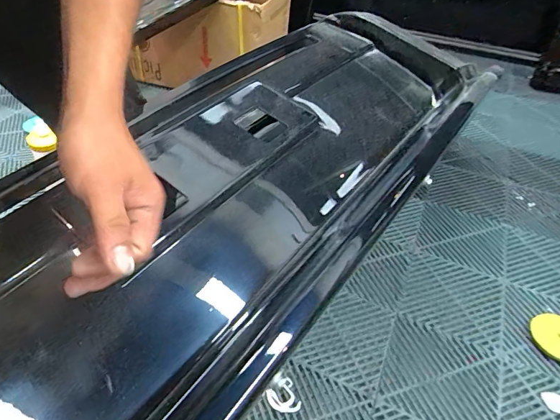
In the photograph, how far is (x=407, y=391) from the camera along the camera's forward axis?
81.3cm

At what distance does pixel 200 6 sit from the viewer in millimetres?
1404

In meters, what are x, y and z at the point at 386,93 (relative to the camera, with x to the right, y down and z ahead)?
(0.204, -0.229, 0.820)

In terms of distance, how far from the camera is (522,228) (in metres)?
1.183

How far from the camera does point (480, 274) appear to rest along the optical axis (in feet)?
3.428

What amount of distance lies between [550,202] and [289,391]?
948 millimetres

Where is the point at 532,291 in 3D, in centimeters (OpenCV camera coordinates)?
(56.1, 18.1, 101.1)

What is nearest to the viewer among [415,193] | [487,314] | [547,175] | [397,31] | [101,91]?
[101,91]

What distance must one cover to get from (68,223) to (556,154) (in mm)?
1517

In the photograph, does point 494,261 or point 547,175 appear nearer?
point 494,261

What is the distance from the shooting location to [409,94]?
0.798 meters

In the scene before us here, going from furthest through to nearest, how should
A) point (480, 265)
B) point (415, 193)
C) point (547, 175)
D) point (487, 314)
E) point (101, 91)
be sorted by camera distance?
point (547, 175), point (415, 193), point (480, 265), point (487, 314), point (101, 91)

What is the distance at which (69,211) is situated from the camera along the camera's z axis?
1.247ft

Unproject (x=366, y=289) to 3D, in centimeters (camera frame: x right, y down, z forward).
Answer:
(18.9, 17.7, 96.3)

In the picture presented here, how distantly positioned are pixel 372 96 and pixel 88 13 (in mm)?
641

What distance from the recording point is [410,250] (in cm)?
105.5

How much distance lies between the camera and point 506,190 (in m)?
1.279

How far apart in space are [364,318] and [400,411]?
18.8 centimetres

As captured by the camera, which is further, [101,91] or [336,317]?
[336,317]

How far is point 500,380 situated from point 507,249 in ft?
1.341

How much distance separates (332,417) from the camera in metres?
0.755

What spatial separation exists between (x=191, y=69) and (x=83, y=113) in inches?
51.58

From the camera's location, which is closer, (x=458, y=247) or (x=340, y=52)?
(x=340, y=52)
